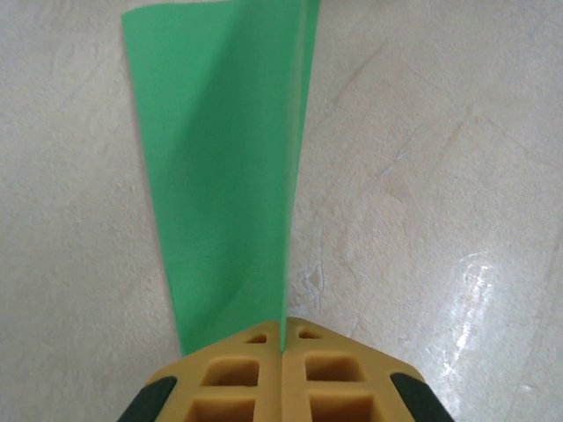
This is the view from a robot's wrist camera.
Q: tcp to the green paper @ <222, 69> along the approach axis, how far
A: 7.3 centimetres.
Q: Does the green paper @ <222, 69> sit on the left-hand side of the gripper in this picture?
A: Yes.
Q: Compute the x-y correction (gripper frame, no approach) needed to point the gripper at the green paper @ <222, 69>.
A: 2.3 centimetres left, 6.2 centimetres up.
